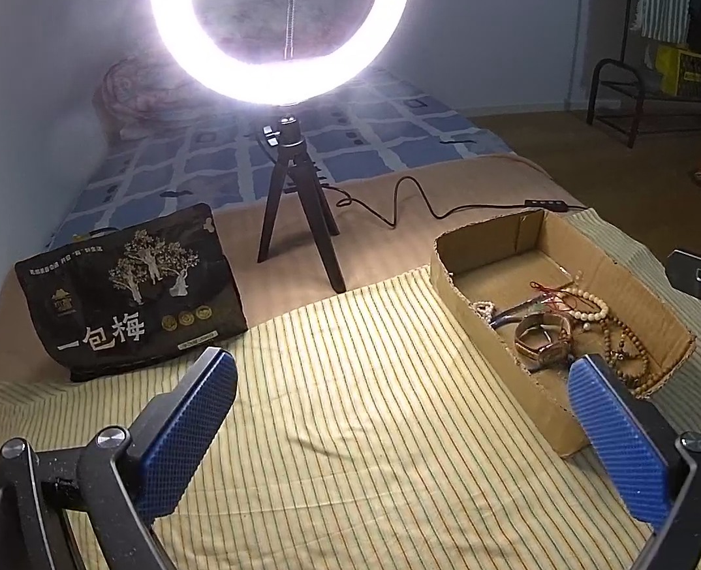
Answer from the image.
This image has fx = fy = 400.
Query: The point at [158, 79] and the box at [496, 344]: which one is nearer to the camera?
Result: the box at [496, 344]
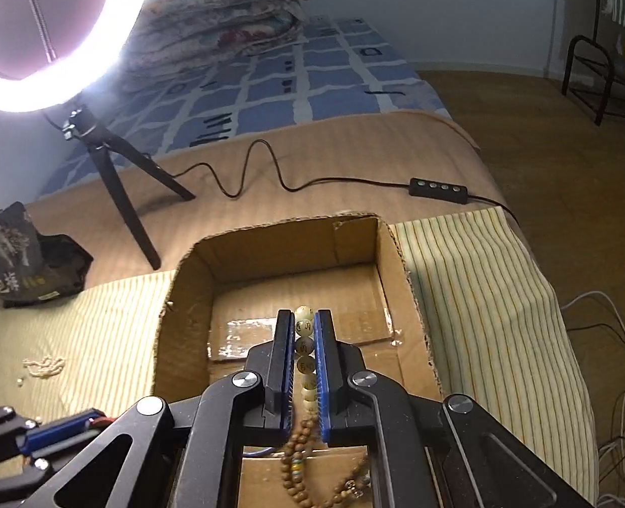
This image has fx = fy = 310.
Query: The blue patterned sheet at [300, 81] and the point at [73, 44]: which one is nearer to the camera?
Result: the point at [73, 44]
